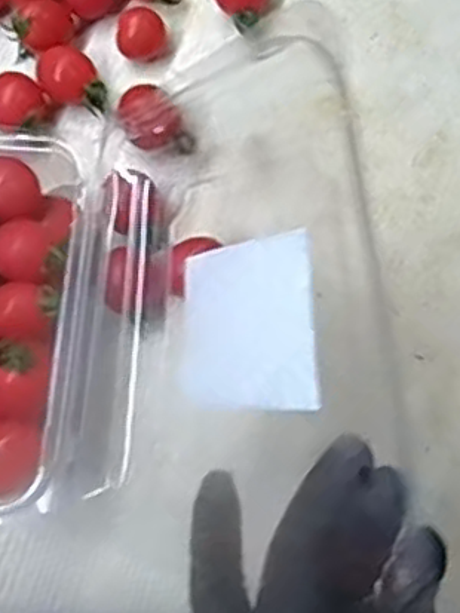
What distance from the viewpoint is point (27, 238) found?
37.7 cm

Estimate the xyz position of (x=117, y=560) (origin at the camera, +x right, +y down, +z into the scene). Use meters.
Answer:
(-0.052, 0.116, 0.402)

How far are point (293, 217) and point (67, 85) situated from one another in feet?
0.433

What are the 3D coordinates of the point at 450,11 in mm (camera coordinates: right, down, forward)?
(111, -149, 431)

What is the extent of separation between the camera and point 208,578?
29.9 cm

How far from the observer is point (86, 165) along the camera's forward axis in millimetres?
379

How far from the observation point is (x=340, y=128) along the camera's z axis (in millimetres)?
427

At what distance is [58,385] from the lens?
0.359m

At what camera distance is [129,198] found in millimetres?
370

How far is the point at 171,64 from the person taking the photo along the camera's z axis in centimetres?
44.4

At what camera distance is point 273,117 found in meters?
0.431

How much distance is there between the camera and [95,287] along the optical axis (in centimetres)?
36.7

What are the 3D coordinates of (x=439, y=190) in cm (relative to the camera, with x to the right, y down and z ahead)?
(10.0, -5.6, 41.5)
